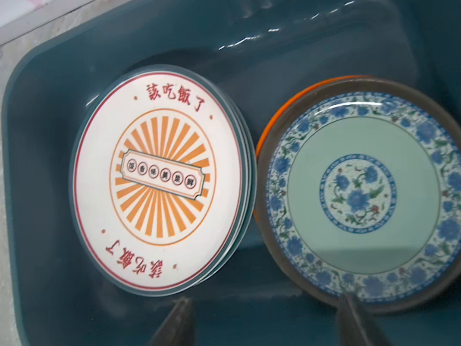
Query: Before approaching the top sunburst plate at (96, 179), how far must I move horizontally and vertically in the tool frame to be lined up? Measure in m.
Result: 0.159 meters left and 0.055 meters down
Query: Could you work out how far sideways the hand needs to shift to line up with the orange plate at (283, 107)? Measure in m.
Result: 0.013 meters right
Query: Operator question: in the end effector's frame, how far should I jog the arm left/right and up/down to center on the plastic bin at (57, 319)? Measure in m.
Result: 0.175 meters left and 0.139 meters down
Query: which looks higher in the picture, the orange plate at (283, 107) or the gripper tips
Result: the orange plate at (283, 107)
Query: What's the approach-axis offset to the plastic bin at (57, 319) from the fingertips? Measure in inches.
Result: 3.8 inches
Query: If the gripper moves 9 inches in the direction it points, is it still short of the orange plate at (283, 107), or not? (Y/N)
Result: N
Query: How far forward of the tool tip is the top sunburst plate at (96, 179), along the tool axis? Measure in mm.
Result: 169 millimeters
